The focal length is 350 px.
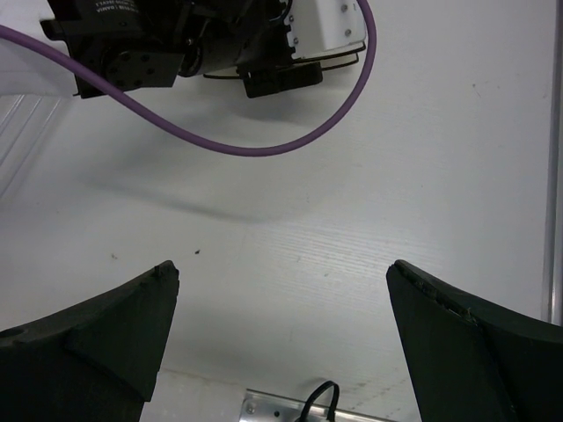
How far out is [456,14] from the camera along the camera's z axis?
1.653 ft

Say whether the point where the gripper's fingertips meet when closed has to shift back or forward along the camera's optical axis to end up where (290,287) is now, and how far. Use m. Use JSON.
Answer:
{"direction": "forward", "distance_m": 0.275}

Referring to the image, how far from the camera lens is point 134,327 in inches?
4.13

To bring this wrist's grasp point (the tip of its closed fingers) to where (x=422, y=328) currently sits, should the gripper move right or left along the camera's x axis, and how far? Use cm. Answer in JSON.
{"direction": "right", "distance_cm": 4.6}

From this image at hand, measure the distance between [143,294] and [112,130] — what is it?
16.81 inches

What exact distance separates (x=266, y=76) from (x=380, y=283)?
0.922ft

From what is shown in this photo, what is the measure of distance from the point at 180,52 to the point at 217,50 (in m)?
0.037

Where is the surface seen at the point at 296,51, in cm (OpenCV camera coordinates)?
(1.0, -15.4, 32.6)

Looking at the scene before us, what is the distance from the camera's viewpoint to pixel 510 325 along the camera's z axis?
0.076m

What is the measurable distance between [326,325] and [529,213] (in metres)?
0.299

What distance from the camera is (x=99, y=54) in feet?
0.761

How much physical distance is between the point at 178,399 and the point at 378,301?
0.855 ft

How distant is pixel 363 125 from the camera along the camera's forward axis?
46.8 centimetres

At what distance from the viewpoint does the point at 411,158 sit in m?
0.458

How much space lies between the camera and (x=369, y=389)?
1.310 ft

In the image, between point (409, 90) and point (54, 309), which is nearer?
point (54, 309)

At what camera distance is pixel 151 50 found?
0.811ft

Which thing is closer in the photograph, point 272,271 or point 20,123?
point 272,271

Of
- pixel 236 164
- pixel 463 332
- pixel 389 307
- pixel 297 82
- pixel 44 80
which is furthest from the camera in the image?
pixel 236 164

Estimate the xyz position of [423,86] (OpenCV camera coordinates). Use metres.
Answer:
(0.192, -0.177, 0.480)

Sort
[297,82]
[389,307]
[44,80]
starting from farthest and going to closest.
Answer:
1. [389,307]
2. [297,82]
3. [44,80]

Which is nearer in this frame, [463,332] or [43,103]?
[463,332]

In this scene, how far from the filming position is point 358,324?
41.4 centimetres

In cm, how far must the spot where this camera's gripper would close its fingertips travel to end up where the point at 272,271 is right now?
28.3

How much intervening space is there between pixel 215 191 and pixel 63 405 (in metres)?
0.386

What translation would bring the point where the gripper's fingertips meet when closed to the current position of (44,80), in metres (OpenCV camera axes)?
(-0.159, -0.112, 0.080)

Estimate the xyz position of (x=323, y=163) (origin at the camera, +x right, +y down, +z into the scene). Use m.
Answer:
(0.049, -0.065, 0.456)
